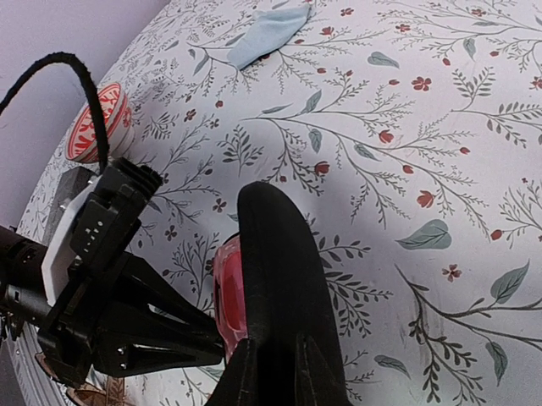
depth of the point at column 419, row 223 It's 163 millimeters away.
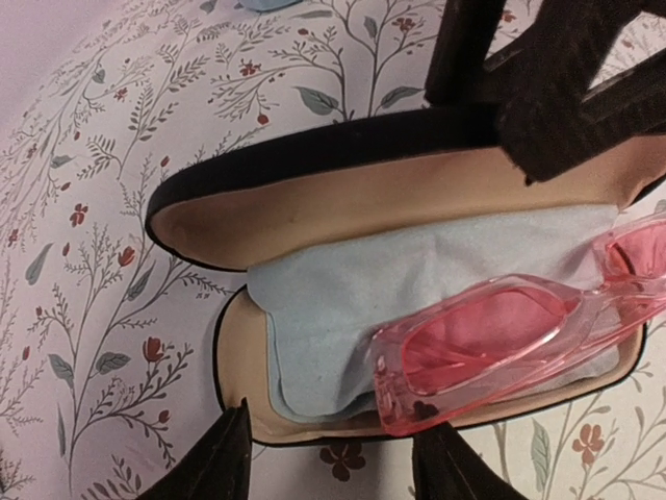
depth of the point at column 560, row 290 It's 107 millimeters away.
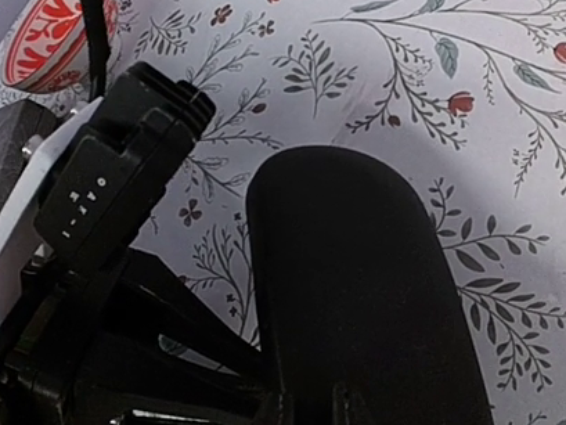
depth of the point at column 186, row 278 It's 228 millimeters away.
